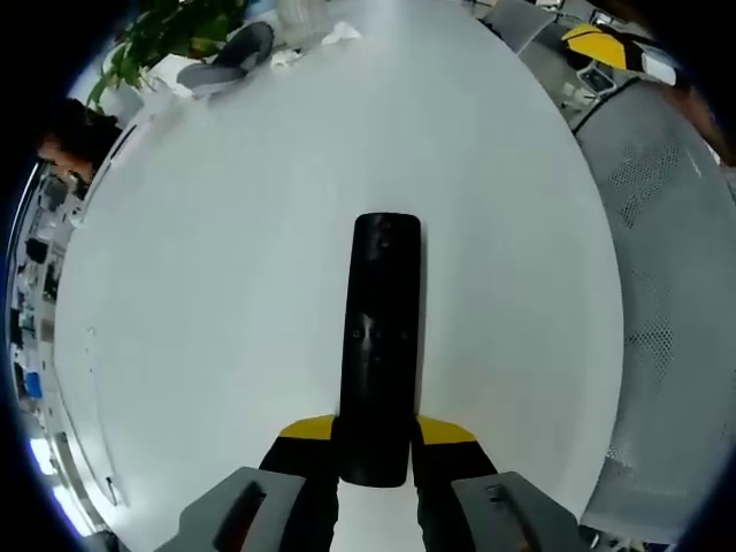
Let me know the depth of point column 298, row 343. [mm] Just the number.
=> 131
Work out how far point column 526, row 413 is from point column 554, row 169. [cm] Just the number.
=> 19.3
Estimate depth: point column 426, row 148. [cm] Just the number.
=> 15.3
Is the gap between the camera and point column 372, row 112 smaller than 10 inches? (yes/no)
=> Yes
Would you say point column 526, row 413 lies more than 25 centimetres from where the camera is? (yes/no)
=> No
